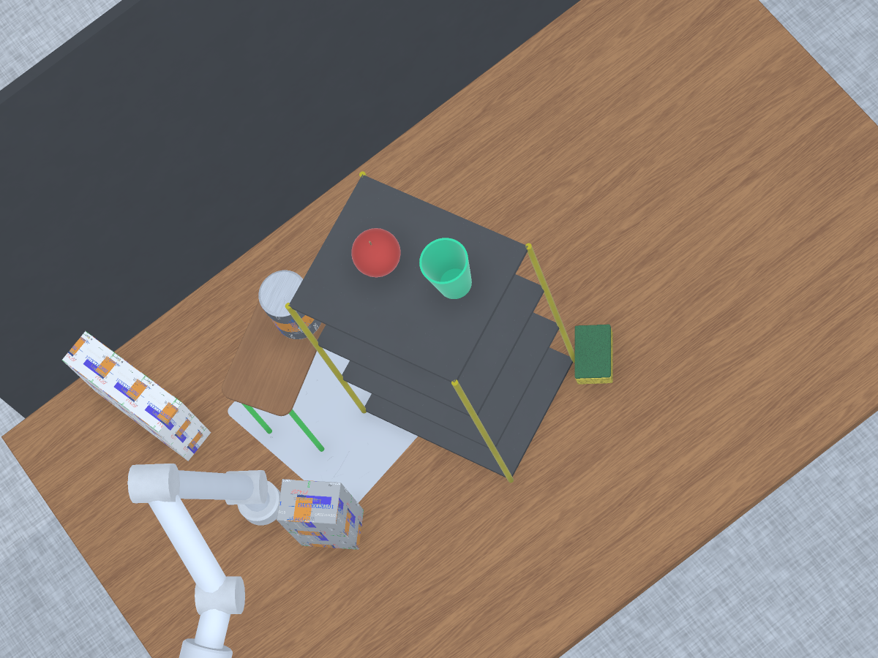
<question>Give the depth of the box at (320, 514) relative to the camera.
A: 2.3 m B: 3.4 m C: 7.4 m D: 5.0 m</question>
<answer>B</answer>
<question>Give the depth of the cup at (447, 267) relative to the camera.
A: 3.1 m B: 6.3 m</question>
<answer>A</answer>
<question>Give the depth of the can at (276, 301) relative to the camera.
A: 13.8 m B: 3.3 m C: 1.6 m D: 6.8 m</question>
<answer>B</answer>
